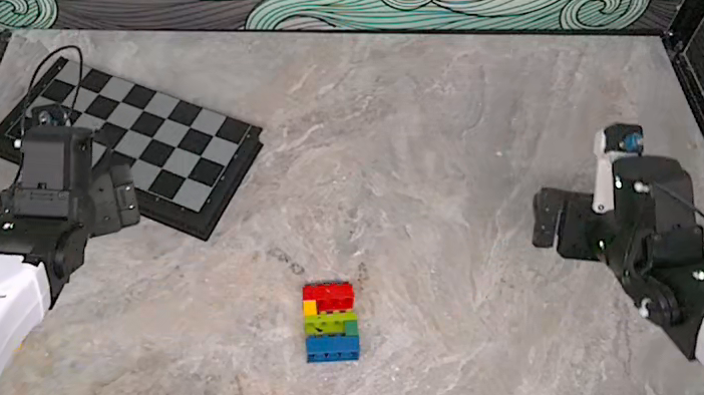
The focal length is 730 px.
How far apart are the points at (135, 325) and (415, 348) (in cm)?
34.8
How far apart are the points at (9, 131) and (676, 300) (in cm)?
86.8
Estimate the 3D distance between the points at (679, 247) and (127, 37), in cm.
89.3
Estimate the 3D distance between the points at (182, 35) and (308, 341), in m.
0.577
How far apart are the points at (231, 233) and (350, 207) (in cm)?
16.9
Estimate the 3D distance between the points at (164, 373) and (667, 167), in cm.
60.1
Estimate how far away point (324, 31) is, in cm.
125.6
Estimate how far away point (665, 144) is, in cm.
108.9
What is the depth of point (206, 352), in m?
0.890
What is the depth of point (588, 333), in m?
0.907
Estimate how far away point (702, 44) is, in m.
1.226
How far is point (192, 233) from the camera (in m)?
0.987
